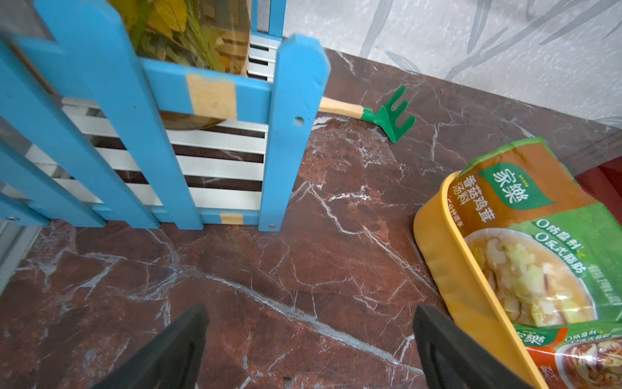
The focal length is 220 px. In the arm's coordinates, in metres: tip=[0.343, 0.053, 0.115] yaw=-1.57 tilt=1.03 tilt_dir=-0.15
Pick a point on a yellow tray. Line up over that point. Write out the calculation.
Yellow tray: pixel (478, 313)
Going straight down, the gripper lands at: (279, 325)
Offset right in the picture ≈ 0.163 m
Offset up in the picture ≈ 0.007 m
Picture right, in the arm's axes = (cos(yaw), sin(yaw)) = (cos(-1.57), sin(-1.57)) = (0.001, -1.000)
Picture up, in the arm's axes = (-sin(yaw), cos(yaw)) = (1.000, 0.001)
Move = offset right × picture right + offset up × picture up = 0.163 × (0.001, -1.000) + 0.007 × (1.000, 0.001) = (0.007, -0.163) m
Goal = tip + move = (0.343, 0.053) + (0.007, -0.163) = (0.350, -0.110) m
Distance to move = √(0.007² + (-0.163)²) = 0.163 m
Lined up before moving (within 0.02 m)? 0.163 ≥ 0.02, so no
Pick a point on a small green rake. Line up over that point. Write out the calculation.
Small green rake: pixel (385, 118)
Going straight down, the gripper lands at: (279, 325)
Offset right in the picture ≈ 0.144 m
Offset up in the picture ≈ 0.262 m
Picture right, in the arm's axes = (cos(yaw), sin(yaw)) = (cos(-1.57), sin(-1.57)) = (0.001, -1.000)
Picture up, in the arm's axes = (-sin(yaw), cos(yaw)) = (1.000, 0.001)
Move = offset right × picture right + offset up × picture up = 0.144 × (0.001, -1.000) + 0.262 × (1.000, 0.001) = (0.262, -0.144) m
Goal = tip + move = (0.343, 0.053) + (0.262, -0.144) = (0.605, -0.091) m
Distance to move = √(0.262² + (-0.144)²) = 0.299 m
Lined up before moving (within 0.02 m)? 0.299 ≥ 0.02, so no
